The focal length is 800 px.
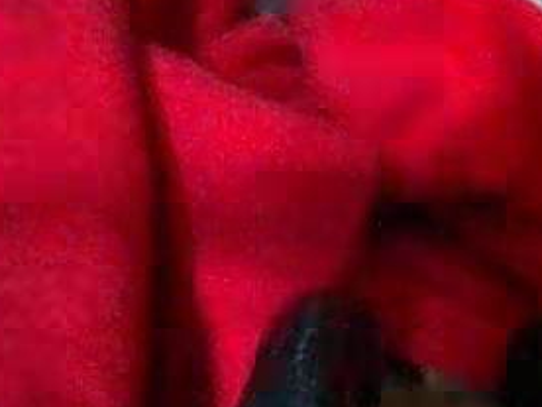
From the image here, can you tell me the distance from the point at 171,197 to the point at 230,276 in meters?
0.013

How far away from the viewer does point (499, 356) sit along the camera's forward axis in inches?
4.01

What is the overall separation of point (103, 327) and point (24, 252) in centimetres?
1.3

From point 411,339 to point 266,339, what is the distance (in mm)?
32

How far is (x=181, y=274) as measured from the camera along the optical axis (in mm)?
99

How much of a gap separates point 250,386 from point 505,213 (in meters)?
0.053

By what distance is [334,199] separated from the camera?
0.104m

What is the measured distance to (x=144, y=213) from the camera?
97 millimetres

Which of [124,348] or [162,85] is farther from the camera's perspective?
[162,85]

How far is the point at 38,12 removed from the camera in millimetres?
117

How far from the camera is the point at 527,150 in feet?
0.348

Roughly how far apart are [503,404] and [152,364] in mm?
44

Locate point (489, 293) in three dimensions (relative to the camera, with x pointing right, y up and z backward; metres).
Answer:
(0.031, -0.013, -0.108)

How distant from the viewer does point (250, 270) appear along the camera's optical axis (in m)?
0.100

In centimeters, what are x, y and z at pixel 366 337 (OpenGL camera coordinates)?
(1.0, -1.4, -8.2)

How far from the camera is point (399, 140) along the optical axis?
11.2 cm

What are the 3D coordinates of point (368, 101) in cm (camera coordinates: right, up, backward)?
(1.4, 1.5, -11.7)

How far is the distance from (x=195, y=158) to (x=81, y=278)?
0.025 meters

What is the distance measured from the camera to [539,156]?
4.17 inches
